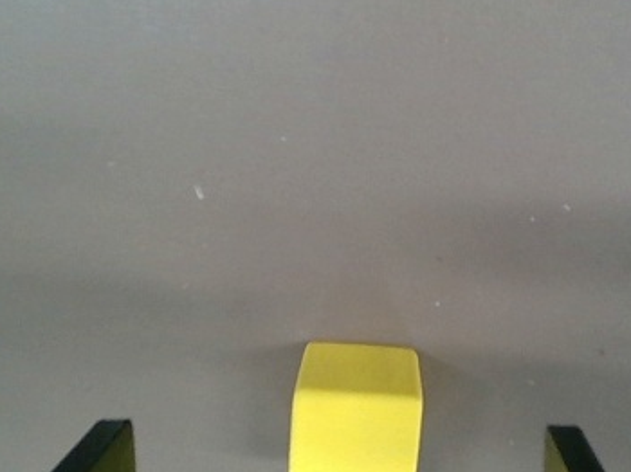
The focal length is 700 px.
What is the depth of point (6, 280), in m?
0.308
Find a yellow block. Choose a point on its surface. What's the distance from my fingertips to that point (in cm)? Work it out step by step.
Where the fingertips would meet: at (346, 442), depth ≈ 16.4 cm
Yellow block: at (357, 406), depth ≈ 26.0 cm
Ahead = object depth - fingertip depth = 26.0 - 16.4 = 9.6 cm
Right of the fingertips ≈ -0.2 cm
Down from the fingertips ≈ 2.2 cm
Straight-line distance = √(ahead² + right² + down²) = √(9.6² + (-0.2)² + 2.2²) = 9.9 cm
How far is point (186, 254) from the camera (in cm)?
30.4
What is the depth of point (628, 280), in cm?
30.2
